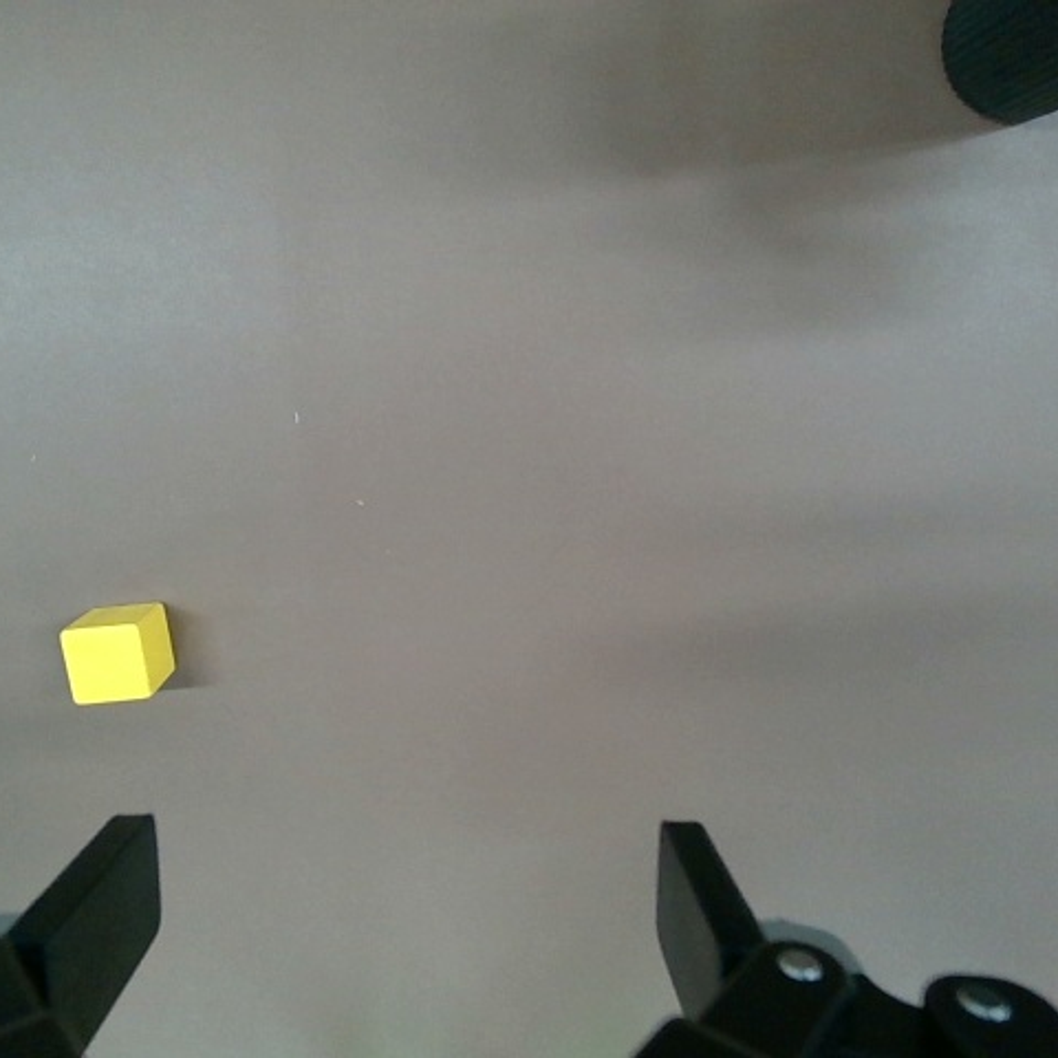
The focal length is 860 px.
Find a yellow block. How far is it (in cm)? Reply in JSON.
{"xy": [117, 649], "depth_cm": 51.7}
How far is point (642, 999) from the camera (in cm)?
62.7
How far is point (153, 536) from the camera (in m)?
0.557
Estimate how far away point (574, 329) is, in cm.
53.0
